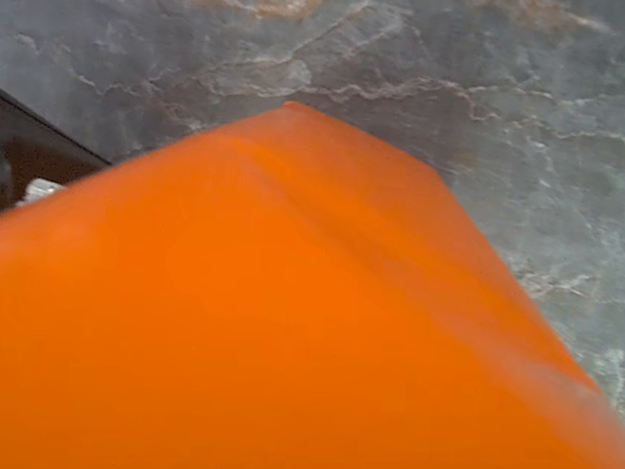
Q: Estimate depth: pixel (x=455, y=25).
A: Around 0.201 m
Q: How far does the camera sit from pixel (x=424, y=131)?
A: Around 0.208 m
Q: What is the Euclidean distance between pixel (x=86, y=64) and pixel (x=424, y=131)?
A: Around 0.145 m
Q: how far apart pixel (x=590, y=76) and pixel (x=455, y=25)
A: Around 0.048 m
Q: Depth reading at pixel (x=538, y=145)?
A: Around 0.206 m
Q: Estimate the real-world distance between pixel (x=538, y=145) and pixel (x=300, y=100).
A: Around 0.088 m
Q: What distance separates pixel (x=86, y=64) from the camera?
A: Around 0.216 m
